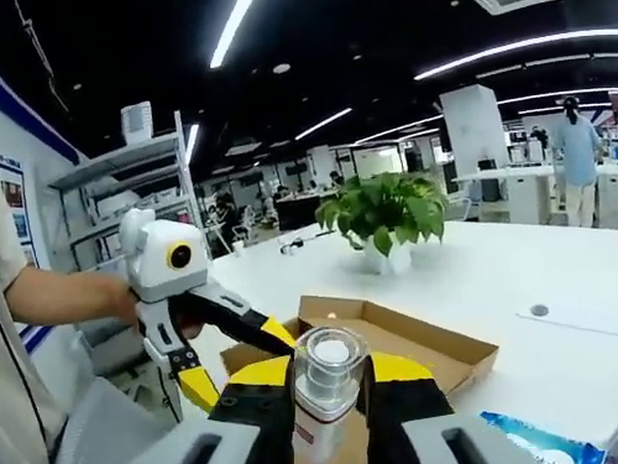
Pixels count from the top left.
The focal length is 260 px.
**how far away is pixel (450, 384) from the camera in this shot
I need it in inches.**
9.9 in

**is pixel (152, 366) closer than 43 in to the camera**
No

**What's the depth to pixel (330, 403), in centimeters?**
9.8 cm

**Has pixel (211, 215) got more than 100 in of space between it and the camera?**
Yes

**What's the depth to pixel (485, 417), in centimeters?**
17.5 cm

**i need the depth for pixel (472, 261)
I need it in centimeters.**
62.7 cm

